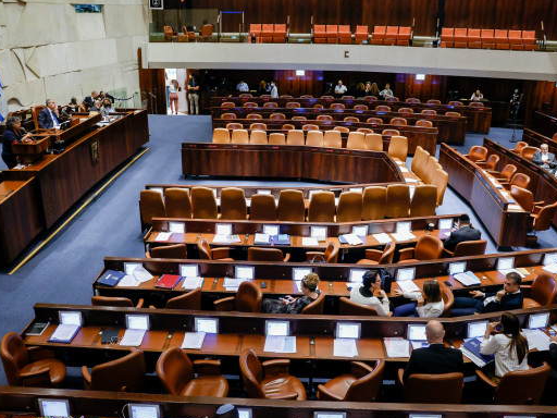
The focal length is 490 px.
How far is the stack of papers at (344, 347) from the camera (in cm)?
452.0
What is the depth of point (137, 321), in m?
4.801
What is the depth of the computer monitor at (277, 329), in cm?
469.1
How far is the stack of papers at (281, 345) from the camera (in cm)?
457.0
